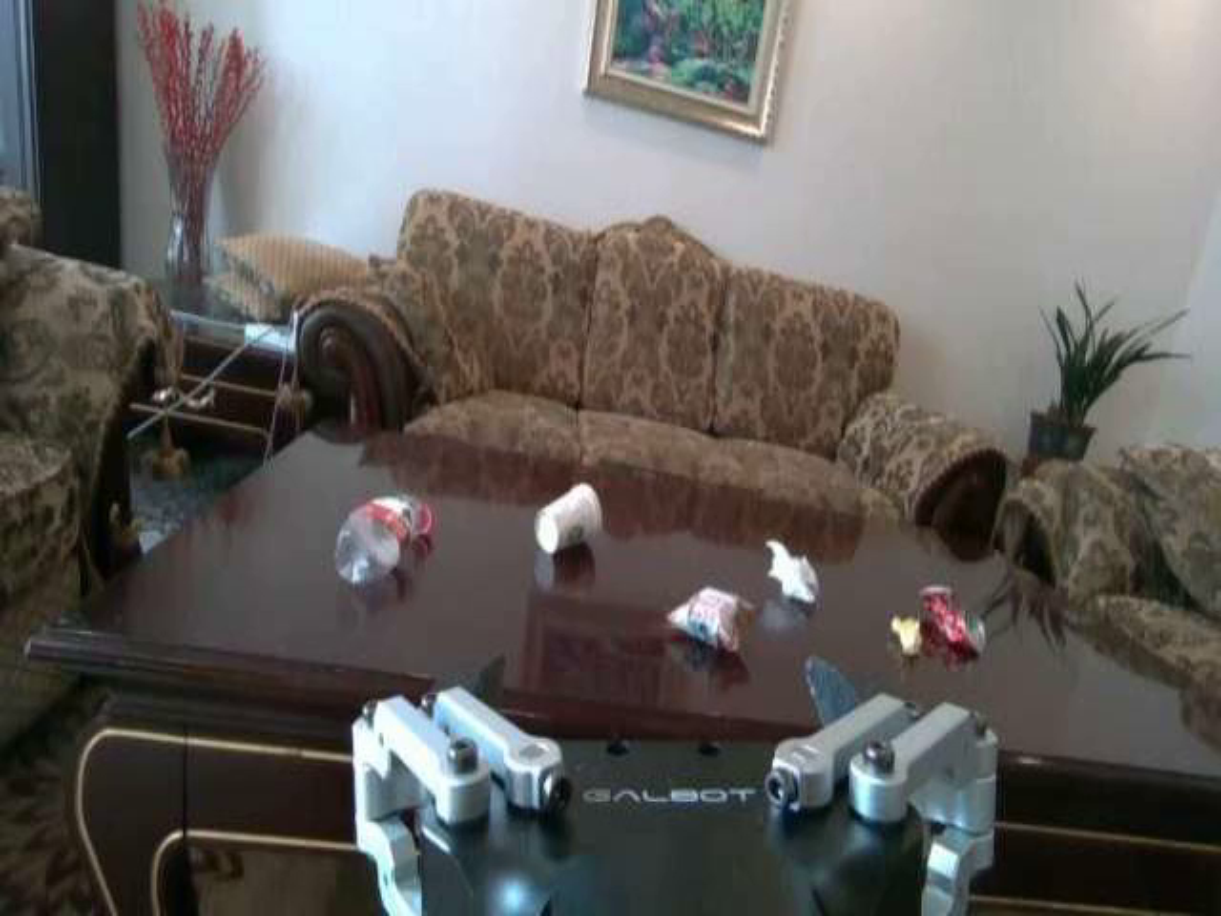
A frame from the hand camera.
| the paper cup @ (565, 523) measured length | 11.3cm |
